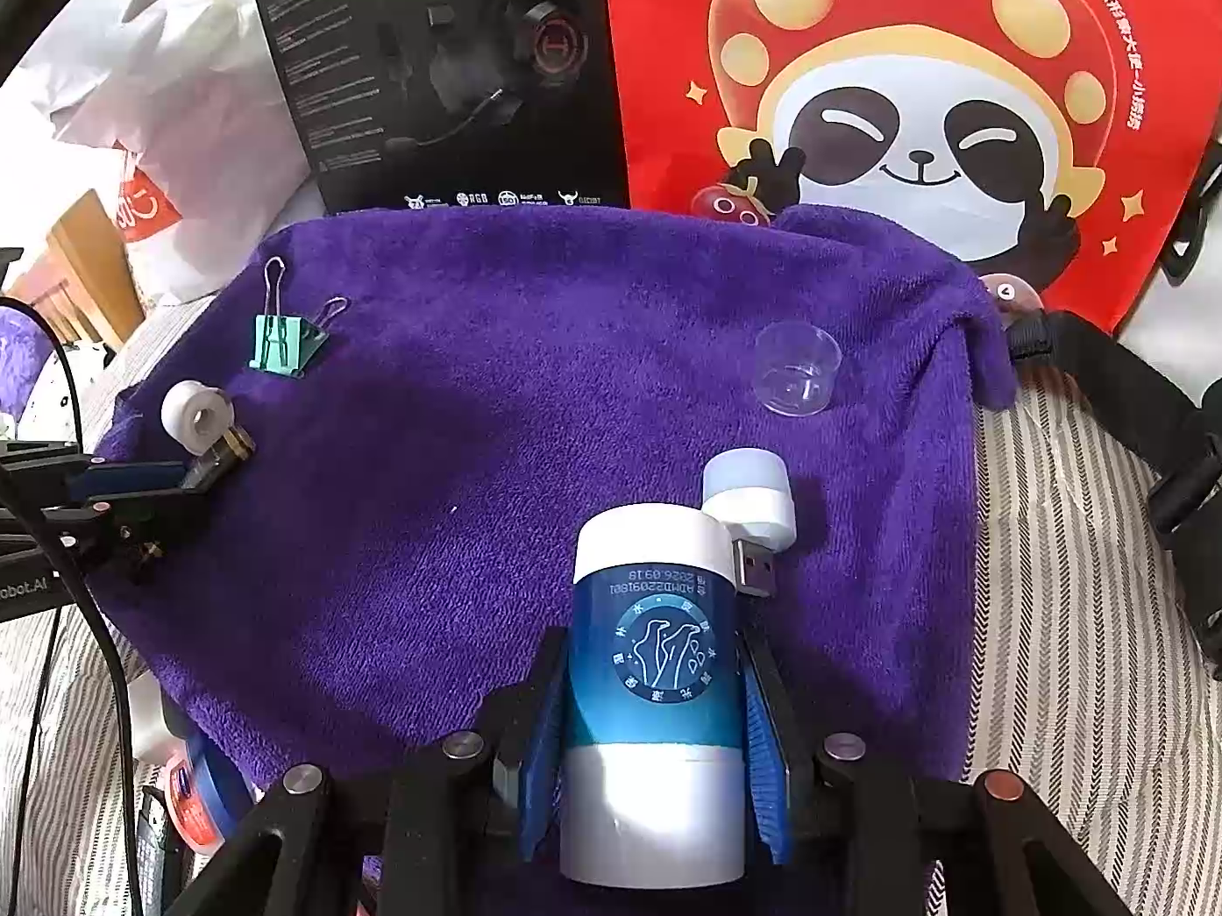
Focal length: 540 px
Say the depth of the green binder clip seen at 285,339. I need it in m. 0.19
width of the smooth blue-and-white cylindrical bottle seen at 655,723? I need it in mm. 33
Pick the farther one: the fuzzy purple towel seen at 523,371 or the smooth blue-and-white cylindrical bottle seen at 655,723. fuzzy purple towel
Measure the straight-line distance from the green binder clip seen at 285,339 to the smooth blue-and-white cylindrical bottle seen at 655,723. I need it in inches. 9
